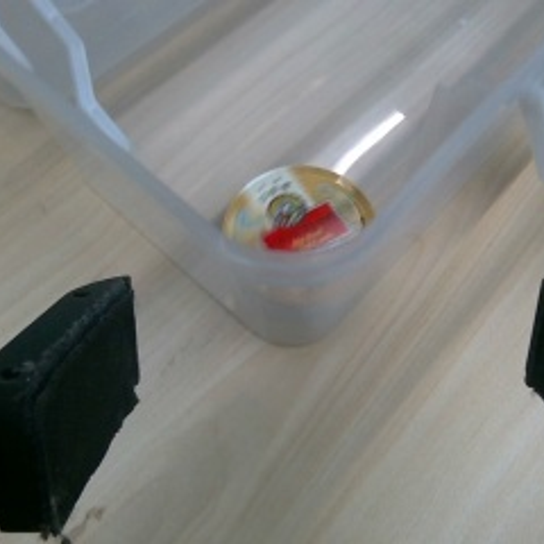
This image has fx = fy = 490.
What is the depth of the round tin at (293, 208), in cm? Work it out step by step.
Real span ≈ 7.3 cm
Edge pixels: (227, 208), (372, 208)
Span in the image = 372 − 227 = 145 px
Depth = focal length × real span ÷ span in the image = 490 × 7.3 ÷ 145 = 24.7 cm
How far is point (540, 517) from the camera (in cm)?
20.0
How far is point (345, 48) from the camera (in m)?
0.303
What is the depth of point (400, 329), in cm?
23.1
